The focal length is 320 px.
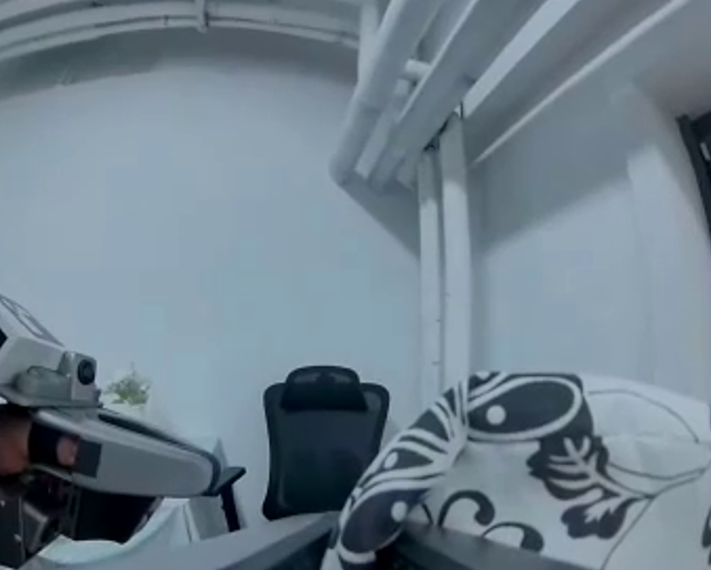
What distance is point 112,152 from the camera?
4.351 feet

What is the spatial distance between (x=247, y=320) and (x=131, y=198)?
0.801m

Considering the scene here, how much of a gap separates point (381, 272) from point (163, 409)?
3.886 ft

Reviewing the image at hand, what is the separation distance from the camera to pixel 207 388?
1225 millimetres

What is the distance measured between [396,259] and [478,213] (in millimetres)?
457

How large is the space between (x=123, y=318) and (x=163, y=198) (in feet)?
1.871

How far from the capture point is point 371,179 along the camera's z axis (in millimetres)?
1617

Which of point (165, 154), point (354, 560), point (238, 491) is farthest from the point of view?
point (165, 154)

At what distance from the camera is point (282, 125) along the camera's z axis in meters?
1.586

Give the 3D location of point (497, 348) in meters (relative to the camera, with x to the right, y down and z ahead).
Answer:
(0.529, 0.218, 1.108)

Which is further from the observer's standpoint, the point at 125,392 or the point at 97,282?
the point at 97,282

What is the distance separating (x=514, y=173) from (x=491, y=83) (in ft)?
1.092

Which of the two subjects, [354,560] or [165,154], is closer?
[354,560]

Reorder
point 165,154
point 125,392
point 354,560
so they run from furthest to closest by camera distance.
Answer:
1. point 165,154
2. point 125,392
3. point 354,560

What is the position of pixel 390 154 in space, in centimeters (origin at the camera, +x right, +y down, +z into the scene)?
(15.1, -57.6, 140.3)

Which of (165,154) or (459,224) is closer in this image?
(459,224)

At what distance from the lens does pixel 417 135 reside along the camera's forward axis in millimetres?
1225

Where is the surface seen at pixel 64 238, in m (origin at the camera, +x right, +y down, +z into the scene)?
(-1.328, -0.288, 1.186)

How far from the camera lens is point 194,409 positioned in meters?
1.189

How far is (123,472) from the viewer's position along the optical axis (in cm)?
12.4

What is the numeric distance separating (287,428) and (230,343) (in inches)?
17.32

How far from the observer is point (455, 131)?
1.185m

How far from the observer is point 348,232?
1.560 metres
